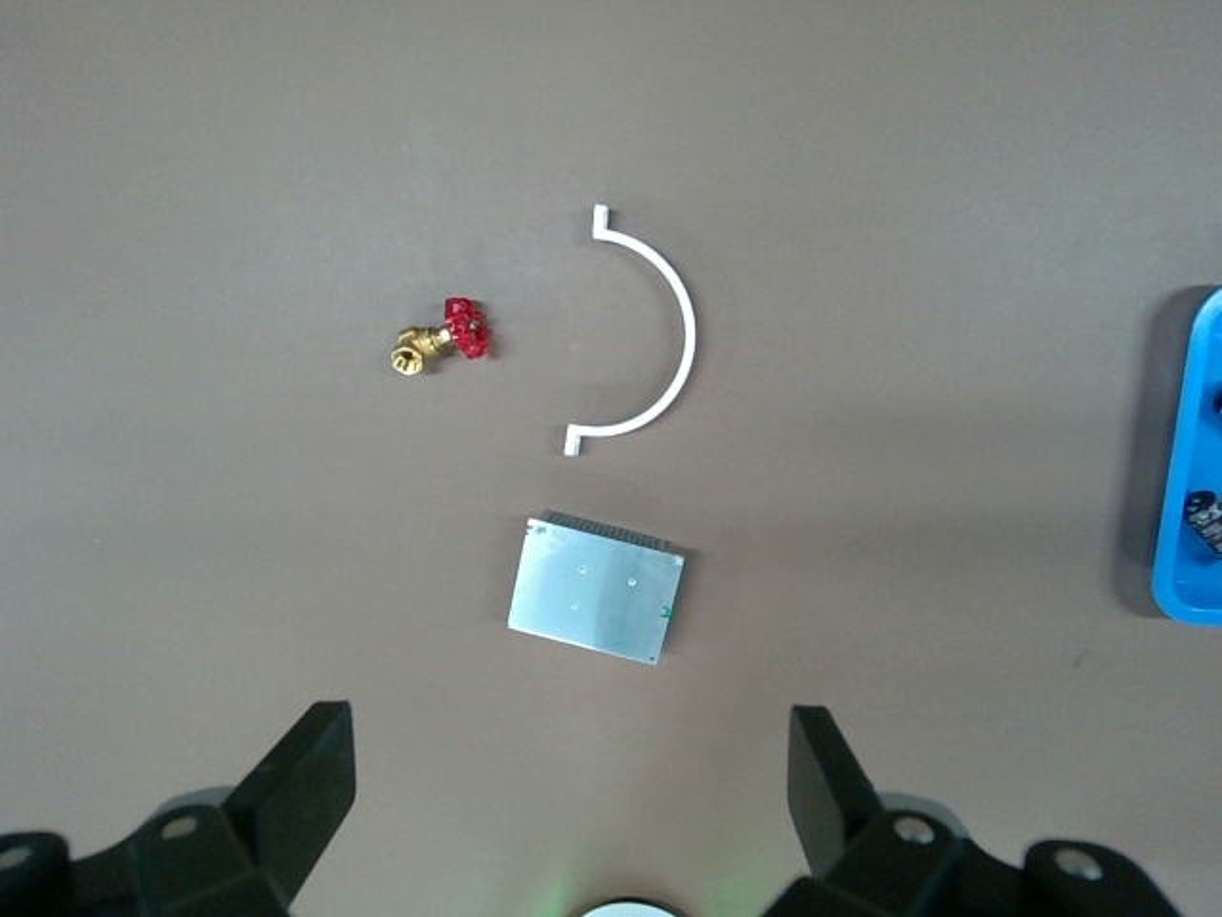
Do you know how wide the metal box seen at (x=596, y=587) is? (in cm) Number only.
12.9
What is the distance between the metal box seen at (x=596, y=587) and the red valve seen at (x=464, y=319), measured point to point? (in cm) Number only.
23.9
